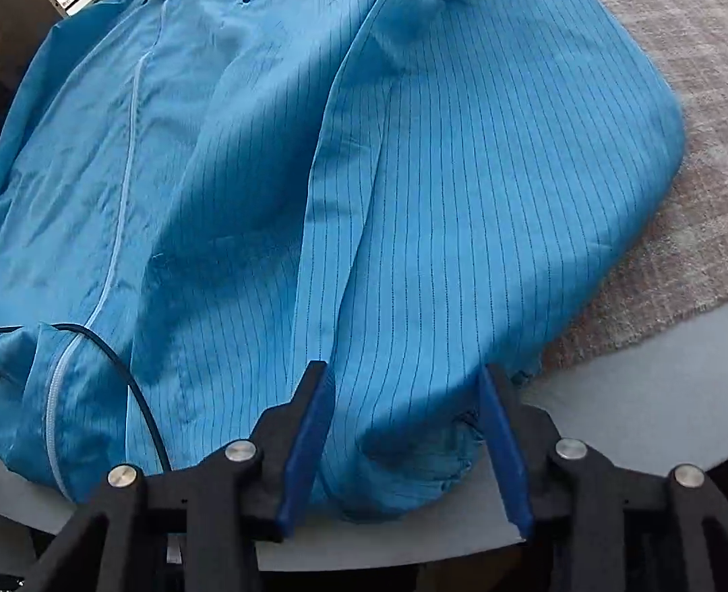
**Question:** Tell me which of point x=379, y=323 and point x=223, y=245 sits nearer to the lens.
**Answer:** That's point x=379, y=323.

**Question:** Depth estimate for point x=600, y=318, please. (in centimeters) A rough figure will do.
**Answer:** Maybe 16 centimetres.

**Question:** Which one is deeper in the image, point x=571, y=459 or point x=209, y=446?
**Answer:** I'd go with point x=209, y=446.

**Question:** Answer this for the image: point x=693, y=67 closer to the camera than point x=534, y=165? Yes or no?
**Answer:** no

